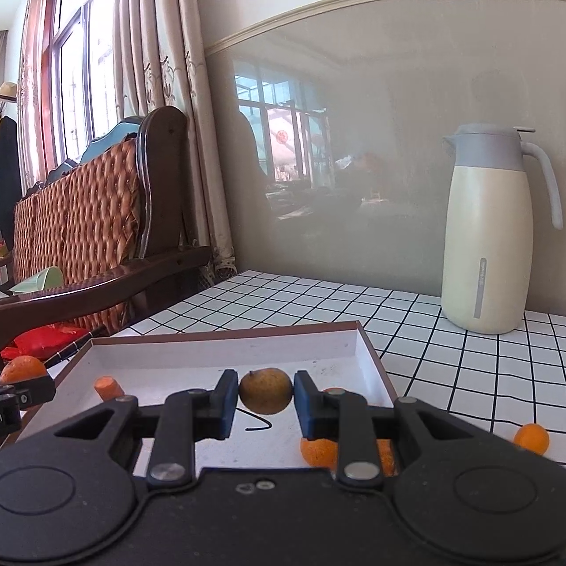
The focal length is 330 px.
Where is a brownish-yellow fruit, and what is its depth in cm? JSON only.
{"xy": [265, 389], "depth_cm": 12.9}
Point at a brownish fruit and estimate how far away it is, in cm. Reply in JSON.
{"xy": [25, 367], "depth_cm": 18.7}
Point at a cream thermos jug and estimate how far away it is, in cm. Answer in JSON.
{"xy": [488, 224], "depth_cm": 32.5}
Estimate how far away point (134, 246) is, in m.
0.669
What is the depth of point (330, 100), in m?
0.518
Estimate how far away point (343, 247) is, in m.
0.613
